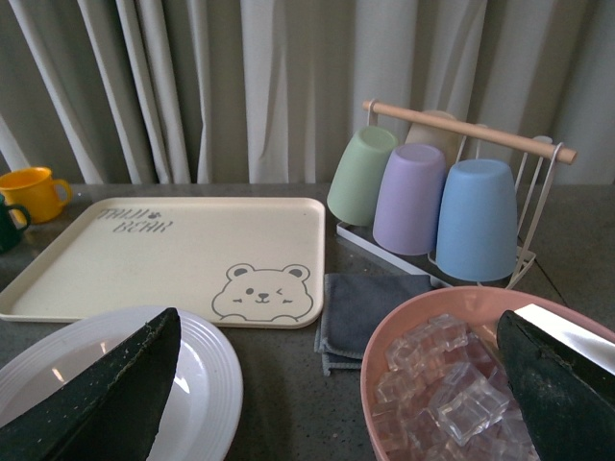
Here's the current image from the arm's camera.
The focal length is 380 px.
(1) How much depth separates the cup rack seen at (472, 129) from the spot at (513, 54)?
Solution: About 12.8 centimetres.
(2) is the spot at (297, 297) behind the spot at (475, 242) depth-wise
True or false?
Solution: True.
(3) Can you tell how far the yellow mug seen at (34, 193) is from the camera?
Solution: About 57.5 centimetres.
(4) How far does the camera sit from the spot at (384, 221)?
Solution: About 42.0 centimetres.
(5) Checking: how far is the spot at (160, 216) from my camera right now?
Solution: About 60.3 centimetres.
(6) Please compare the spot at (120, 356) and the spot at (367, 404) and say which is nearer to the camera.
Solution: The spot at (120, 356).
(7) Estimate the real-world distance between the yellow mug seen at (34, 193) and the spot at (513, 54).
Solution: About 74.0 centimetres.
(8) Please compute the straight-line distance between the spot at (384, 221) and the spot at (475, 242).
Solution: About 9.7 centimetres.
